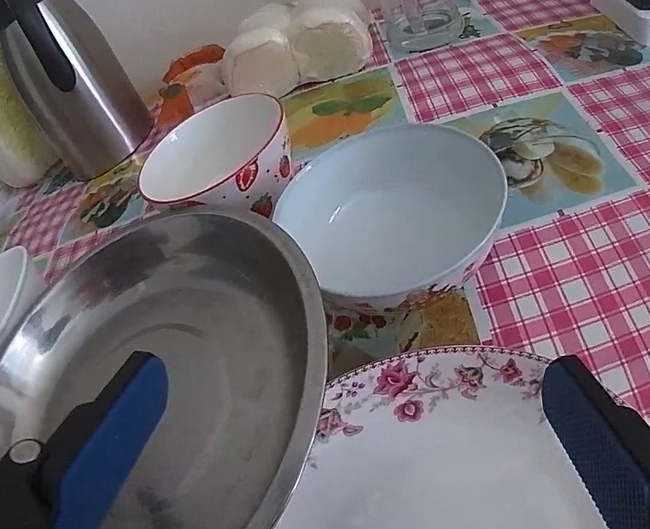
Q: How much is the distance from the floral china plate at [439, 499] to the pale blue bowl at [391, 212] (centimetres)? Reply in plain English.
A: Roughly 14.7 cm.
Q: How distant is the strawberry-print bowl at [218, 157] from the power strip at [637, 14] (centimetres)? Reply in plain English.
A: roughly 39.1 cm
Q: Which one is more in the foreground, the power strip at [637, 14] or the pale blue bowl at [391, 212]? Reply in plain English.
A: The pale blue bowl is closer.
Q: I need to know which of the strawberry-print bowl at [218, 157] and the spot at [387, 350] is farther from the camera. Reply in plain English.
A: That's the strawberry-print bowl at [218, 157].
